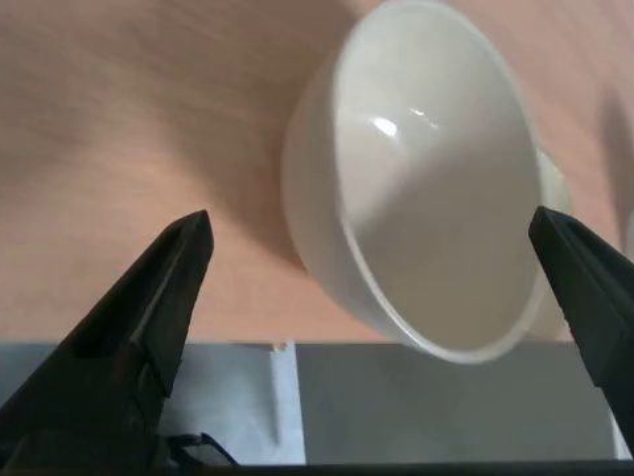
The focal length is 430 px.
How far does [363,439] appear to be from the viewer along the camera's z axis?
31.87 inches

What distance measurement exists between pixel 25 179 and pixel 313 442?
3.105 ft

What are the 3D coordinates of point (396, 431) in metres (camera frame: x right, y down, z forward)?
(0.141, 0.341, 0.741)

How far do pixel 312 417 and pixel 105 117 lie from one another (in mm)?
913

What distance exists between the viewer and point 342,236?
5.25 inches

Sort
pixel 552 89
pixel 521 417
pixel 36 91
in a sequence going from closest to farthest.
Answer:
pixel 36 91
pixel 552 89
pixel 521 417

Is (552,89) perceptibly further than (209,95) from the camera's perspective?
Yes

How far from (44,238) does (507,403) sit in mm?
614

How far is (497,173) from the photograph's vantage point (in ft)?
0.698

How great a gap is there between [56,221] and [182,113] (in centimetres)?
5.6

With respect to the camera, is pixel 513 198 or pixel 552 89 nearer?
pixel 513 198

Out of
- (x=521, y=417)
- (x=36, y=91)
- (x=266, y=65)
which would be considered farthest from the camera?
(x=521, y=417)

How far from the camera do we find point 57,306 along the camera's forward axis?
0.402 feet

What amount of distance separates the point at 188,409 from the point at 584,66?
0.924m

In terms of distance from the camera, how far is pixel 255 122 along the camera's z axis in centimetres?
17.5

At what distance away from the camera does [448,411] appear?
0.655m

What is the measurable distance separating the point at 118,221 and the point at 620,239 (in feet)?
1.882

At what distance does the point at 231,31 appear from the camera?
173mm

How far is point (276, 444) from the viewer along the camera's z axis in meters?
1.050

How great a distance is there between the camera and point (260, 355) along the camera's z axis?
103.1cm

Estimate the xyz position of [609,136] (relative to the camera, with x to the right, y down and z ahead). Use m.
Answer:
(0.382, -0.132, 0.535)

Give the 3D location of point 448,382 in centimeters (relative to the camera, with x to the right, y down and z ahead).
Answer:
(20.6, 22.6, 65.4)

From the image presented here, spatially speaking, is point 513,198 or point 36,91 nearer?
point 36,91
